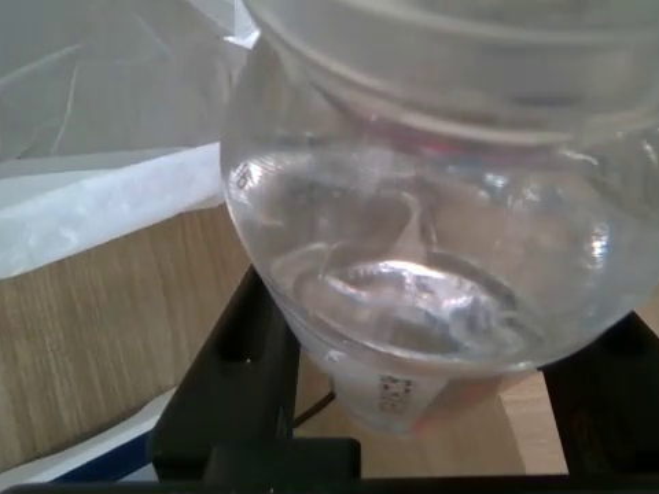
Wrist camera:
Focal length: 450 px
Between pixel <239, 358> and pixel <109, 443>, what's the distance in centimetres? about 12.2 cm
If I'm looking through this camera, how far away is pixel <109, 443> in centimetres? about 17.6 cm
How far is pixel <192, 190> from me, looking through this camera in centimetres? about 20.6 cm
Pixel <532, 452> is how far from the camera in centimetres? about 38.2 cm
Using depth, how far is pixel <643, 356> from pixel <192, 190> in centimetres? about 18.1 cm
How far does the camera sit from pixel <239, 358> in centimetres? about 8.7 cm
